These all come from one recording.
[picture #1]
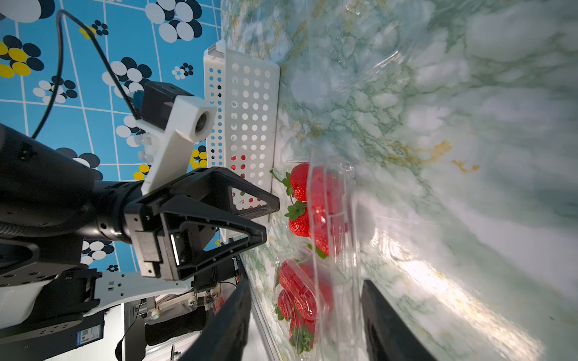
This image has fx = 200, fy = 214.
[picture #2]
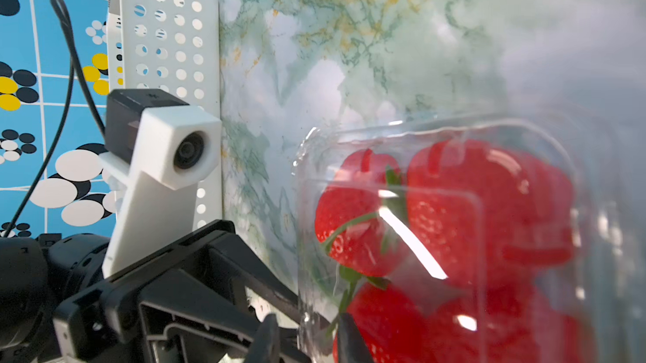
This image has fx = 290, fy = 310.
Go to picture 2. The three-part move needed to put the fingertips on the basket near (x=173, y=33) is 11 cm left, 7 cm up and 22 cm forward.
